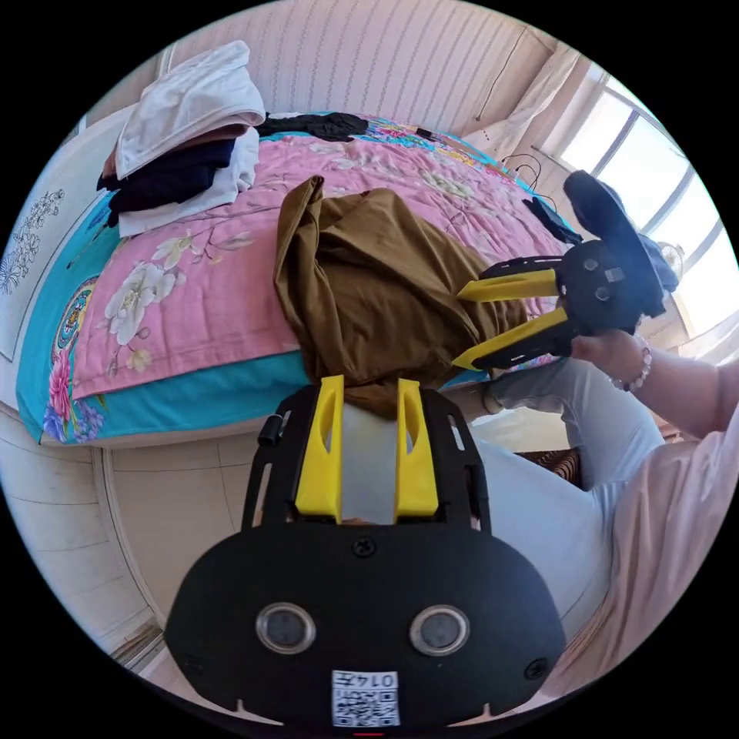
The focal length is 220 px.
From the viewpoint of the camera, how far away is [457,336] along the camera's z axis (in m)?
0.238

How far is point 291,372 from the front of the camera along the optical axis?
22.9 centimetres

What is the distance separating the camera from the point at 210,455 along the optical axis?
0.623 meters

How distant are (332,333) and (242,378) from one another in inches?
4.63

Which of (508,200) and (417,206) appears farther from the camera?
(508,200)

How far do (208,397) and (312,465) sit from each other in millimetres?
225

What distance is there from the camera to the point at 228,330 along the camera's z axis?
0.655 feet

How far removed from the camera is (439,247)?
0.906 feet

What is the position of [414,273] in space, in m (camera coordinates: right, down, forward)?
(0.047, -0.120, 0.234)

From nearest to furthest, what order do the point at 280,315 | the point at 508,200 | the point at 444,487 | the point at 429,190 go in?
the point at 444,487 < the point at 280,315 < the point at 429,190 < the point at 508,200

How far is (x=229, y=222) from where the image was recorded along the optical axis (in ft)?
0.751

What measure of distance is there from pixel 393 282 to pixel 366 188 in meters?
0.283

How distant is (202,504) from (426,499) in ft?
2.991

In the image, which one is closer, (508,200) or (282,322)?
(282,322)

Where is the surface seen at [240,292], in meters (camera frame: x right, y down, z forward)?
(-0.151, -0.096, 0.208)

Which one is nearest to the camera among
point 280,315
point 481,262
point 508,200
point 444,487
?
point 444,487

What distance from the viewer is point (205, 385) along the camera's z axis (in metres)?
0.206

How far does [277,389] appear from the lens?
23.8 centimetres

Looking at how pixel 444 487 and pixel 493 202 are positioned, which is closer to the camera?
pixel 444 487

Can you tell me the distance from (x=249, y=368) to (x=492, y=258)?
425 mm

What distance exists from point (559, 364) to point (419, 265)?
1.595ft

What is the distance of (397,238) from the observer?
9.76 inches

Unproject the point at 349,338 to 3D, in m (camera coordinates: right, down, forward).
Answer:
(-0.024, -0.039, 0.218)
